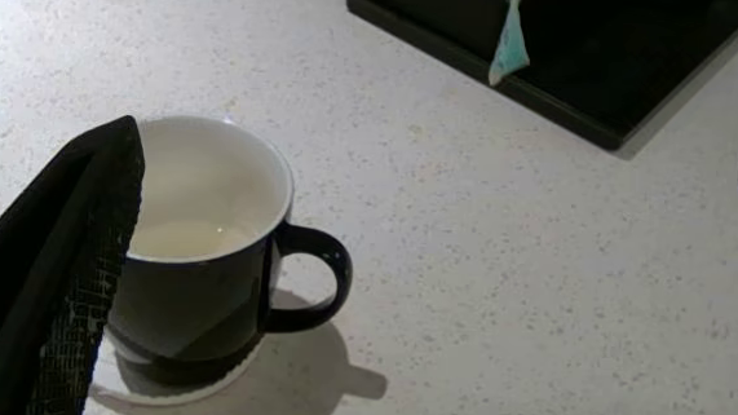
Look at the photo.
In terms of distance to the camera, which is greater: the small white saucer at pixel (168, 382) or the black tray at pixel (582, 91)? Reply in plain English. -> the black tray
Depth reading at the point at (363, 250)? Reply in plain English. -> Estimated at 0.456 m.
what's the real distance the black tray at pixel (582, 91) to the small white saucer at pixel (168, 382)
Reply in plain English. -> About 0.350 m.
Of the point at (316, 167) and the cup at pixel (208, 259), which sits deeper in the scene? Reply in plain English. -> My answer is the point at (316, 167).
Do you think the point at (168, 278) or the point at (728, 122) is closer to the camera? Reply in plain English. -> Pretty sure it's the point at (168, 278).
